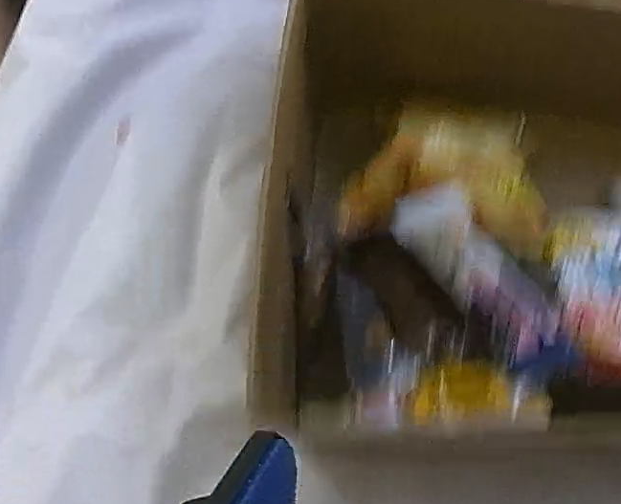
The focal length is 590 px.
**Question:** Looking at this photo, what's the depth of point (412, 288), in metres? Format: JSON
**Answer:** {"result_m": 0.225}

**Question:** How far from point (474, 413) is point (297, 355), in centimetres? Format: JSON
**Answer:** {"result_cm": 9.0}

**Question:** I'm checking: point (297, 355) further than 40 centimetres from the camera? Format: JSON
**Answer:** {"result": false}

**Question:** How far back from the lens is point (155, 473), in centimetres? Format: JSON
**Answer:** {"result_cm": 24.6}

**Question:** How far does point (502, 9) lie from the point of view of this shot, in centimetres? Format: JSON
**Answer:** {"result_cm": 23.3}

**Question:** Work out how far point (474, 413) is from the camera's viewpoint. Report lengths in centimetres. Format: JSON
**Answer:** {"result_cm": 18.5}

